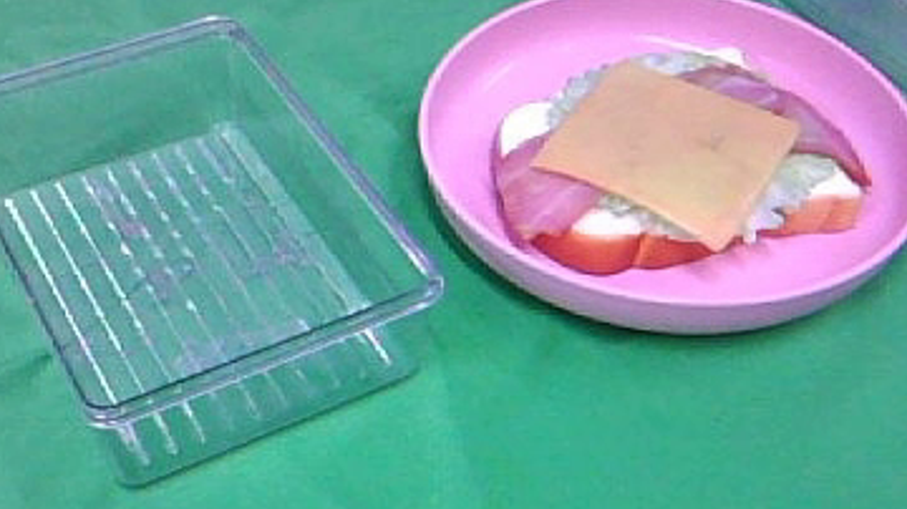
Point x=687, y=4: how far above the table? It's 31 millimetres up.
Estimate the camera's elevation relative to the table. The camera is at 359 millimetres.
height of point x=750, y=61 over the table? It's 18 millimetres up.
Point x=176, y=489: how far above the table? Its height is 0 millimetres.
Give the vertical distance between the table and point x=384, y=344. Its height is 19 millimetres.
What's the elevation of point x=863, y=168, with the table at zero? It's 17 millimetres up.
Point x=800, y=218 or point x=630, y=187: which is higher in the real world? It's point x=630, y=187.
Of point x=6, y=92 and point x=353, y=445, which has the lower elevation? It's point x=353, y=445.
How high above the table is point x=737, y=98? It's 32 millimetres up.
